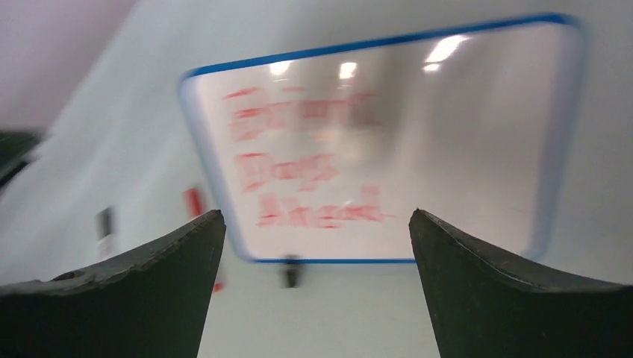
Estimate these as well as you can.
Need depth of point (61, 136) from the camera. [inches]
21.3 inches.
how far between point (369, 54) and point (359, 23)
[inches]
11.2 inches.
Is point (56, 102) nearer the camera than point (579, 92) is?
No.
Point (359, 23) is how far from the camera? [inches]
18.8 inches.
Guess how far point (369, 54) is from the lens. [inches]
9.1 inches.
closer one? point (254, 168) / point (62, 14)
Point (254, 168).
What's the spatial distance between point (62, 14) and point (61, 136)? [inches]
8.9 inches.
